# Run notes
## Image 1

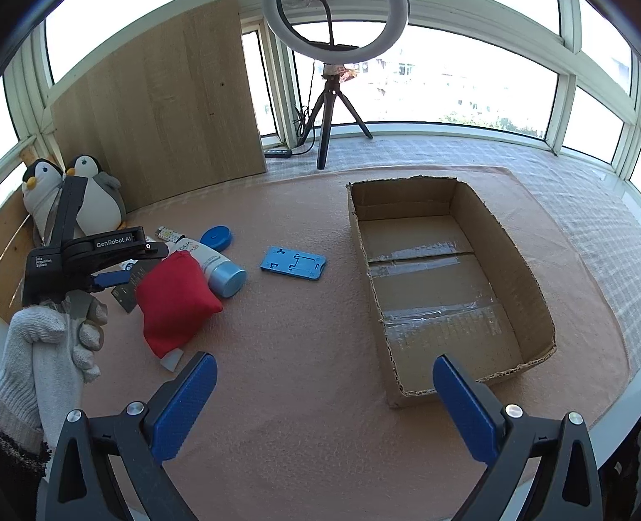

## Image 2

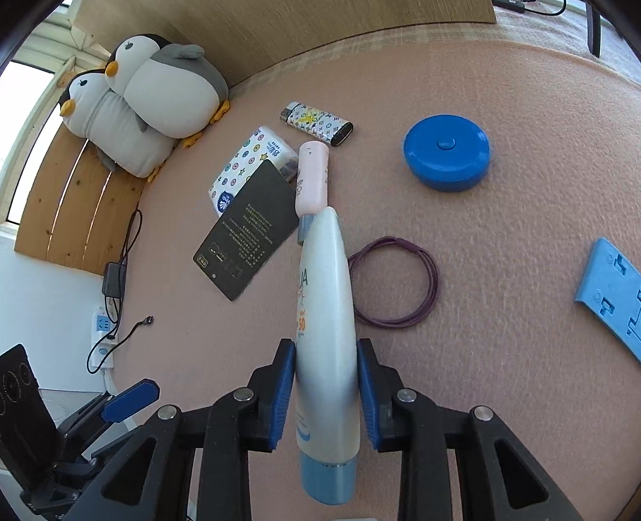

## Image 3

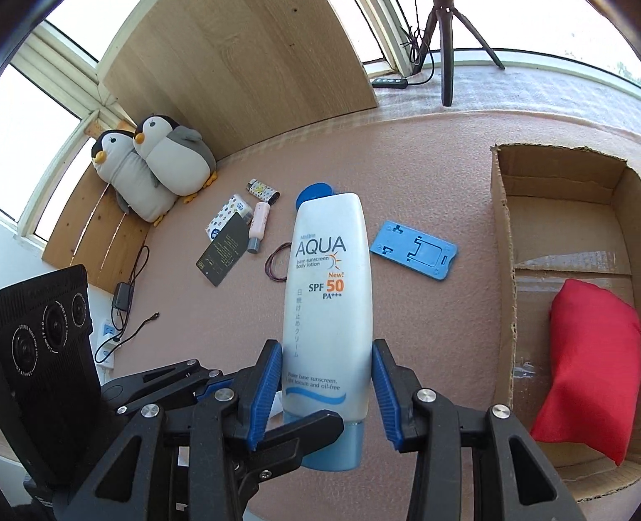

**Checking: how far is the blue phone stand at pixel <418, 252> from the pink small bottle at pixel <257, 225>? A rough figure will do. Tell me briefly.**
approx 20 centimetres

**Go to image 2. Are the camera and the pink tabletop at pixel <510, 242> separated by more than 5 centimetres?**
yes

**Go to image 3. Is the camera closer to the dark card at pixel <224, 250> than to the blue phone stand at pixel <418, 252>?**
no

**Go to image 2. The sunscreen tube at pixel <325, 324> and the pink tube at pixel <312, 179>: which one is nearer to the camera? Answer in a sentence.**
The nearer one is the sunscreen tube.

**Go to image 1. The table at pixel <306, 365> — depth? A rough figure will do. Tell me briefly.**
Estimated at 23 centimetres.

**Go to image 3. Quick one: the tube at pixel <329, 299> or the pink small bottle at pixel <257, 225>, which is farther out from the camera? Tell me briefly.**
The pink small bottle, by depth.

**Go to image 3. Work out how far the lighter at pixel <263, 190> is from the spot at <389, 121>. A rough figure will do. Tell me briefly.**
About 21 centimetres, straight-line.

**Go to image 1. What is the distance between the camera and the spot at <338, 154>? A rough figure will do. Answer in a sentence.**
The spot at <338, 154> sits about 52 centimetres away.

